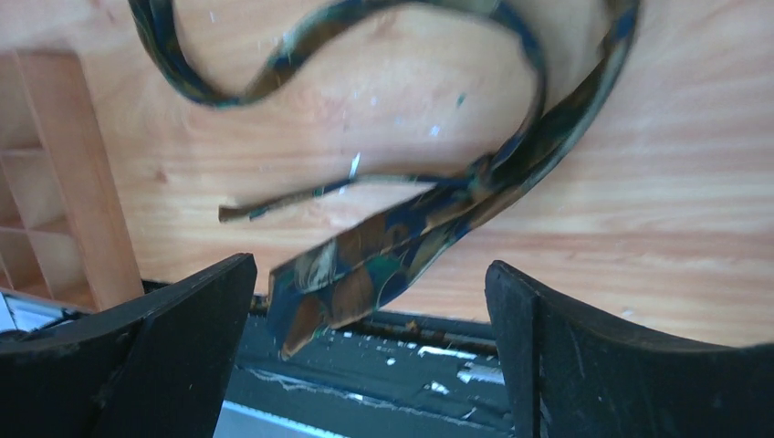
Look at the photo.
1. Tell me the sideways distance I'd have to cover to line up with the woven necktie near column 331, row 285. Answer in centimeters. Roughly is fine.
Looks like 3 centimeters left.
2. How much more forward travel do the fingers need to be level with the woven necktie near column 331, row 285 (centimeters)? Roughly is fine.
Approx. 6 centimeters.
